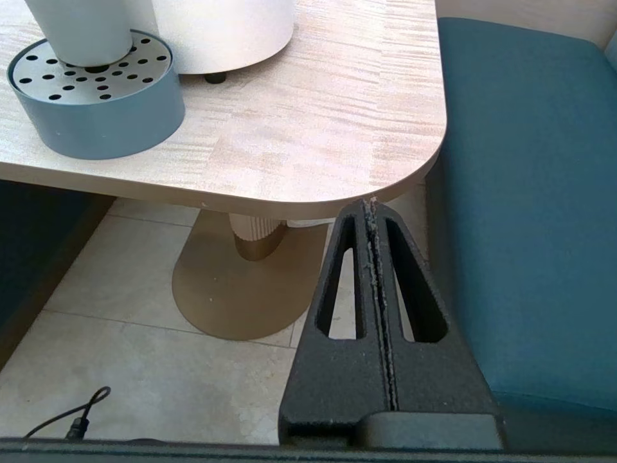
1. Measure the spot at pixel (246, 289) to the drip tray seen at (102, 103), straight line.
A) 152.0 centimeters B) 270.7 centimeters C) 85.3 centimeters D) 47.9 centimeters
C) 85.3 centimeters
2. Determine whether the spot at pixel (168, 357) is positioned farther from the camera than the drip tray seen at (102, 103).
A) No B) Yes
B) Yes
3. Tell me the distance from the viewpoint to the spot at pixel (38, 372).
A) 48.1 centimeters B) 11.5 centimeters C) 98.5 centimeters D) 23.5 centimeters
C) 98.5 centimeters
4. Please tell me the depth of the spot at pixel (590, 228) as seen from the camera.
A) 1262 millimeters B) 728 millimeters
B) 728 millimeters
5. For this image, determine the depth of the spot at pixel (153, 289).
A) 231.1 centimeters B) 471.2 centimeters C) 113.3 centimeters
C) 113.3 centimeters
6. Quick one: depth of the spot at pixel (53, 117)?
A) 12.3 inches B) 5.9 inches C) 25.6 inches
A) 12.3 inches
